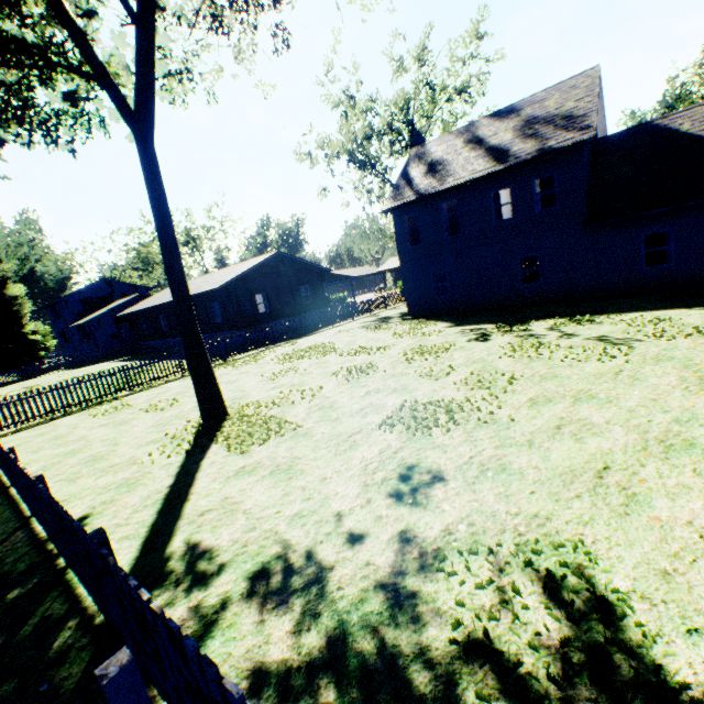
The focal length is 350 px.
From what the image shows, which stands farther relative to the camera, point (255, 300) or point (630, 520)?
point (255, 300)

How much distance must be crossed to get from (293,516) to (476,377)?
584 centimetres

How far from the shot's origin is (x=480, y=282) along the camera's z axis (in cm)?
1997

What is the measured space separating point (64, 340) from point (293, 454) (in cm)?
5987

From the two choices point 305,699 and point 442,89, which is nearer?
point 305,699

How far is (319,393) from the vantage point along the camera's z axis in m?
10.2

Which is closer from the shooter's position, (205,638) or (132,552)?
(205,638)

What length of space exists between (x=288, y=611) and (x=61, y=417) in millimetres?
15249

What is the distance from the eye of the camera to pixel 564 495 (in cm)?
411

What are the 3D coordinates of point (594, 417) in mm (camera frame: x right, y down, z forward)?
(3954, 1067, 5738)

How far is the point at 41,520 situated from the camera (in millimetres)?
5379

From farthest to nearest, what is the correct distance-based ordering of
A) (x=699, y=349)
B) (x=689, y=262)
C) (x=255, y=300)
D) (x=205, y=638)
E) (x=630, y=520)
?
(x=255, y=300) → (x=689, y=262) → (x=699, y=349) → (x=630, y=520) → (x=205, y=638)

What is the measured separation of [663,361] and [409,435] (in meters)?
5.81

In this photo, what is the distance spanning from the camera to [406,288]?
22953 mm

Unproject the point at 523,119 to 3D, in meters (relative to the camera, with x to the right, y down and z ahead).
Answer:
(9.37, -12.74, 19.28)

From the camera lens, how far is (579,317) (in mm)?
13242

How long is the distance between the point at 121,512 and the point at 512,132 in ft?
76.5

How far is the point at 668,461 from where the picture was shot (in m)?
4.34

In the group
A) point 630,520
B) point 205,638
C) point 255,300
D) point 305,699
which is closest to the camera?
point 305,699

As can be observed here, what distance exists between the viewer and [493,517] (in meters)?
3.99

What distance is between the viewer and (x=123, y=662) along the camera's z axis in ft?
5.62

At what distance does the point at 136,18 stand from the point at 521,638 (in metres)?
11.7

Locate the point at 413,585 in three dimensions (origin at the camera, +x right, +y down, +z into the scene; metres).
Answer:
(0.58, 2.21, 3.33)
